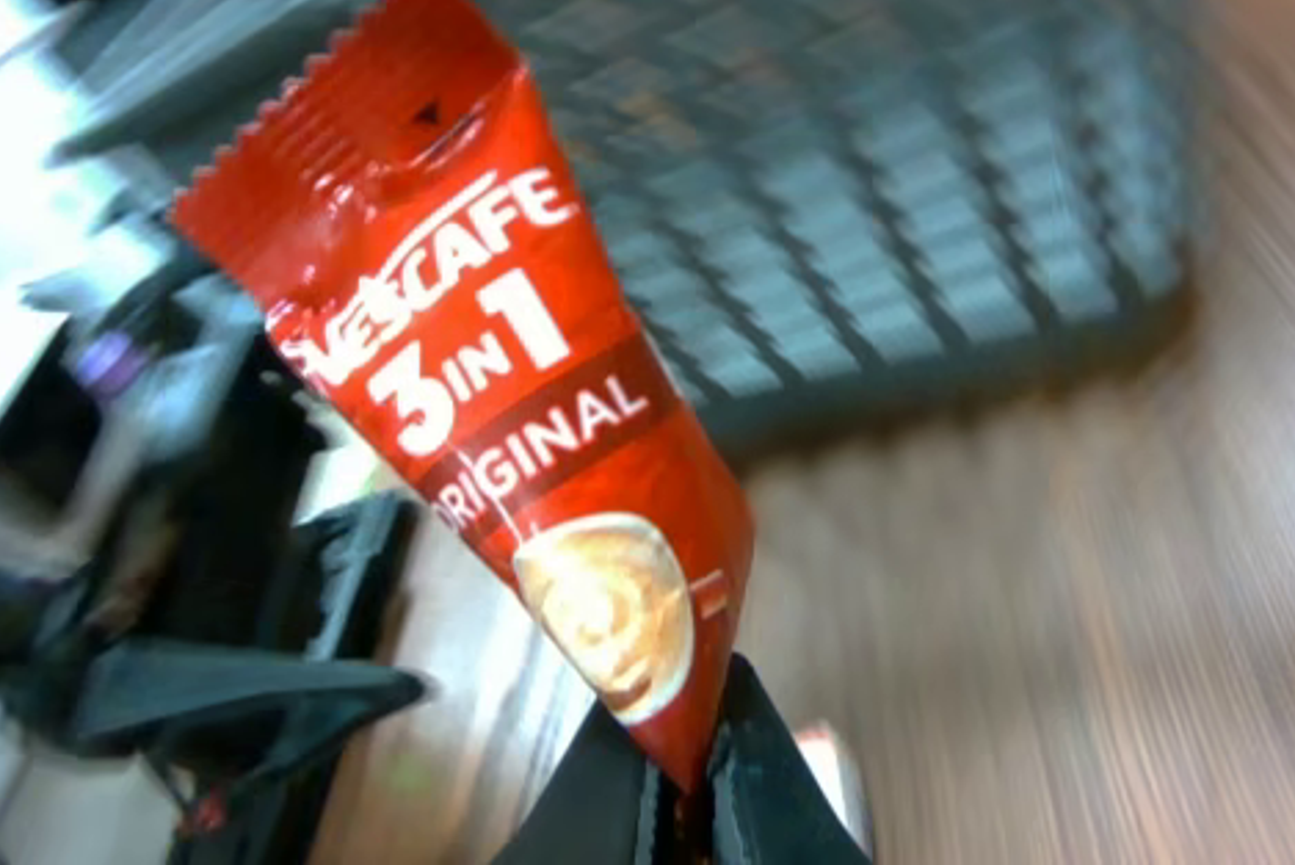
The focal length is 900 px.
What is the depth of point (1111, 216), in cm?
31.9
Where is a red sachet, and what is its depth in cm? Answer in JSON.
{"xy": [385, 205], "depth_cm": 7.5}
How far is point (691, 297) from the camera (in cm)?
36.1
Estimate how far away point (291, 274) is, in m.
0.078
